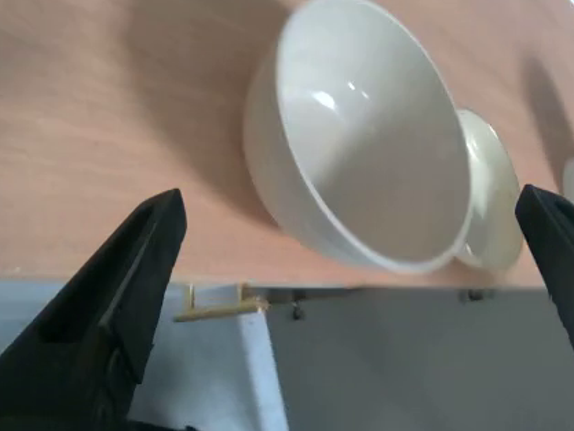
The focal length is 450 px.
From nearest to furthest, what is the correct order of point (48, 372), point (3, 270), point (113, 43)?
point (48, 372)
point (3, 270)
point (113, 43)

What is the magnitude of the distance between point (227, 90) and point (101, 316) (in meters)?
0.18

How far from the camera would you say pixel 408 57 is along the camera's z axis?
0.839 feet

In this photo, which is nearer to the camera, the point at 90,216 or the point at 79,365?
the point at 79,365

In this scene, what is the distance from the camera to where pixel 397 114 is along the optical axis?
0.901 ft

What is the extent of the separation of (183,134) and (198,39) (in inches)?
2.23

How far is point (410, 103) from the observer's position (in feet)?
0.89

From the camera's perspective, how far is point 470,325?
0.63 m

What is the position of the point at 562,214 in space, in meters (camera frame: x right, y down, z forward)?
(0.066, 0.000, 0.103)

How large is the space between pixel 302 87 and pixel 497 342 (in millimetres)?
511

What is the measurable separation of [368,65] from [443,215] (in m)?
0.10

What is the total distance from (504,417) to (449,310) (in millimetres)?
162

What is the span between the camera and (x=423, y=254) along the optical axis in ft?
0.73

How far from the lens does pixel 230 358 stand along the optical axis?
1.04 meters

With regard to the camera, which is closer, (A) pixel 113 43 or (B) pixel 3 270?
(B) pixel 3 270

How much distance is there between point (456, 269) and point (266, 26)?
230 millimetres

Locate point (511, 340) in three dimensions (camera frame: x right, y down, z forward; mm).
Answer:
(306, 171, 584)

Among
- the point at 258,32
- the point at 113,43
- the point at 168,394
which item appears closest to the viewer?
the point at 113,43

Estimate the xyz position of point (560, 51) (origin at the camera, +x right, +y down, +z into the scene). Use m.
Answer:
(0.449, -0.270, 0.701)

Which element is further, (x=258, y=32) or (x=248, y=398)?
(x=248, y=398)

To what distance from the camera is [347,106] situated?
0.27 m

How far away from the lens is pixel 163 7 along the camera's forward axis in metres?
0.23

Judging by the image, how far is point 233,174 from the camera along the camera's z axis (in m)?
0.23
